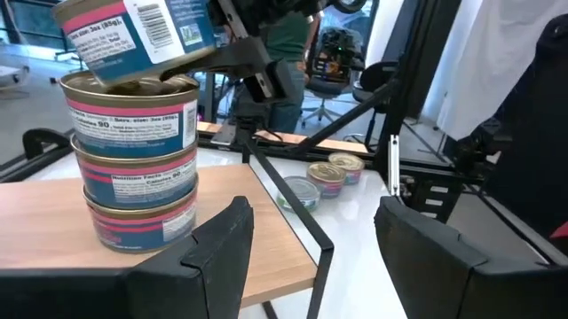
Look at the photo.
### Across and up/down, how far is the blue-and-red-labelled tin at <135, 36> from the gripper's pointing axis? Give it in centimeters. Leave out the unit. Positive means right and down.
[-9.6, -6.7]

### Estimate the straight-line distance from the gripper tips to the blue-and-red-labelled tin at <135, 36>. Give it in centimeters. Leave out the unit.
14.1

